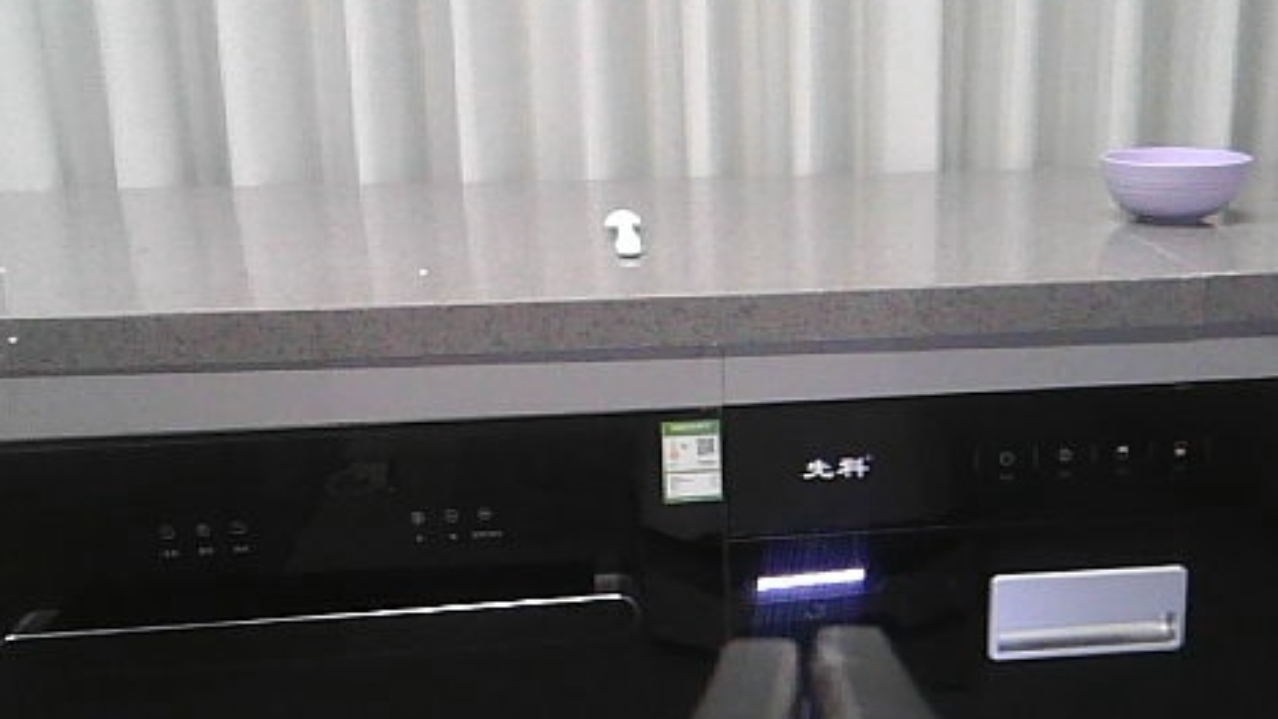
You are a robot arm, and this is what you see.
Q1. To centre the bowl at <1167, 183> in a zoomed-in view, which direction should the image itself be dragged, right or left?
A1. left

Q2. If the bowl at <1167, 183> swapped spots with whatever lies at the centre of the frame, would the centre item head right or left?
A2. right

